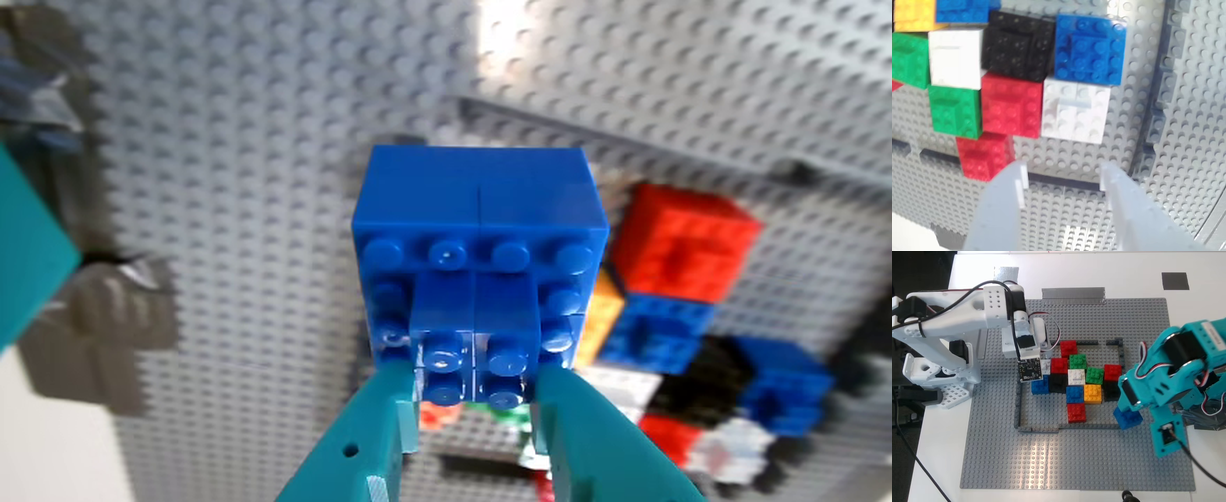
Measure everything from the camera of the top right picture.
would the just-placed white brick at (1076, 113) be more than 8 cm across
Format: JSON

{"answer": false}

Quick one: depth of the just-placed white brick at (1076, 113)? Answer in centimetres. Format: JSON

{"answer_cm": 13.5}

